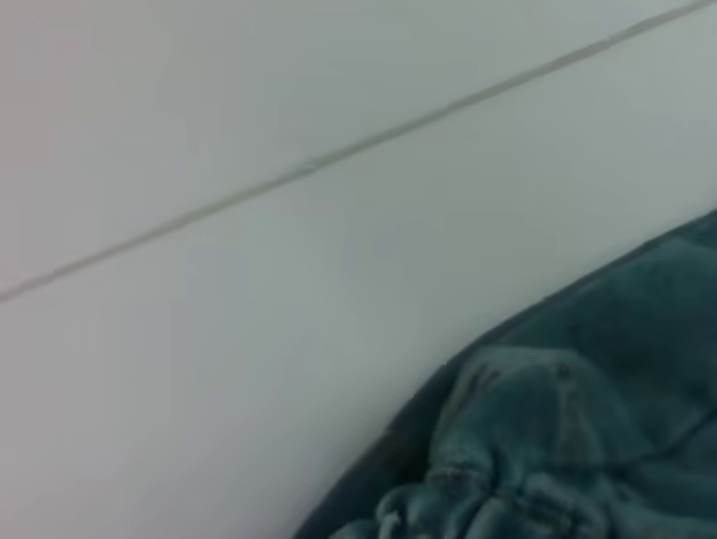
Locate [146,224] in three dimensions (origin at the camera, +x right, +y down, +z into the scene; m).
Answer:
(-0.063, -0.013, 0.378)

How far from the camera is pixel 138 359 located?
0.35 meters

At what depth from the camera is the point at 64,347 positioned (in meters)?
0.35

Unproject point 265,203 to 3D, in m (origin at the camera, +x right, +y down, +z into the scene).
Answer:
(-0.029, -0.020, 0.385)

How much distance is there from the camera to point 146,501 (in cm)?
31.8

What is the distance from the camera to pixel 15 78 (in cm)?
41.8

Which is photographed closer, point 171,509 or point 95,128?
point 171,509

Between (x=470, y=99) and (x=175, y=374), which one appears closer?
(x=175, y=374)

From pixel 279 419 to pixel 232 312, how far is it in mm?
39

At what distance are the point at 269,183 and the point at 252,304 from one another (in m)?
0.05

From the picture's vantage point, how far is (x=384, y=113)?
0.41 meters

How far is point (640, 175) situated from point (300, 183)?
0.356ft

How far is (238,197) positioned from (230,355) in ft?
0.20

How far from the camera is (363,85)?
16.55 inches

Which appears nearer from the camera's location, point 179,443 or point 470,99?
point 179,443

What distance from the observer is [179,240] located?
375 millimetres

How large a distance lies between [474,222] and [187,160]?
9.2cm

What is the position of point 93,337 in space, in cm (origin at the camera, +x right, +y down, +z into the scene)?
(-7.3, 1.9, 35.1)

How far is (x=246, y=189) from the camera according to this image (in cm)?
38.9

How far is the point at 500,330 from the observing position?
1.152 ft

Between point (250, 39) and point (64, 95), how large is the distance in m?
0.07
